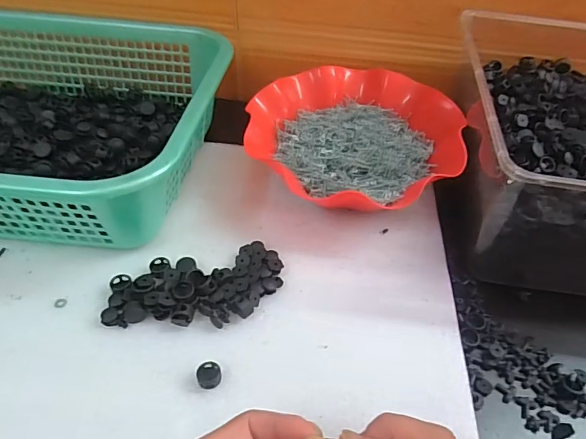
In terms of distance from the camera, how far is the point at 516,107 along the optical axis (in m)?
0.469

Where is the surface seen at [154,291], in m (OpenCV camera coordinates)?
(-0.110, 0.057, 0.359)

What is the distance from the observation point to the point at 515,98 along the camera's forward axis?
0.485 meters

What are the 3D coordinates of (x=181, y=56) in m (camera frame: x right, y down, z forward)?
(-0.134, -0.197, 0.542)

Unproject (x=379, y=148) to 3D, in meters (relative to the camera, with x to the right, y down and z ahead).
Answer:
(0.094, -0.077, 0.474)

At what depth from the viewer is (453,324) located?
36.1 centimetres

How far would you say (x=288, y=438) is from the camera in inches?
9.25

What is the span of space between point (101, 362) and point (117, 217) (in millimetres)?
113

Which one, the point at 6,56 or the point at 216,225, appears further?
the point at 6,56

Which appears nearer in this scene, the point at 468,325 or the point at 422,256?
the point at 468,325

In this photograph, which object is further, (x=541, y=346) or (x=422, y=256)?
(x=422, y=256)

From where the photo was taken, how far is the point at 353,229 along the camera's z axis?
43.9 centimetres

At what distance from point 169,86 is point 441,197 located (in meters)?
0.359

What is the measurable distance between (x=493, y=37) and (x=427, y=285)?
39.8cm

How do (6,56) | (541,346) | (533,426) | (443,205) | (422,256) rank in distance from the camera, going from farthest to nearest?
(6,56), (443,205), (422,256), (541,346), (533,426)

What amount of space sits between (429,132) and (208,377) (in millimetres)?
346

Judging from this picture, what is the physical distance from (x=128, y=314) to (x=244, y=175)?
0.200 meters

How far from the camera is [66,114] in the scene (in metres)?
0.509

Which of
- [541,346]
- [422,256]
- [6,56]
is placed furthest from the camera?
[6,56]

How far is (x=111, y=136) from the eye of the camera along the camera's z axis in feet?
1.590

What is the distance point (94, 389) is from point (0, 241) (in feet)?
0.594

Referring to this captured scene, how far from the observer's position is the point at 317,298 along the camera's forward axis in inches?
14.99

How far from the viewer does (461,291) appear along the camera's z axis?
393mm
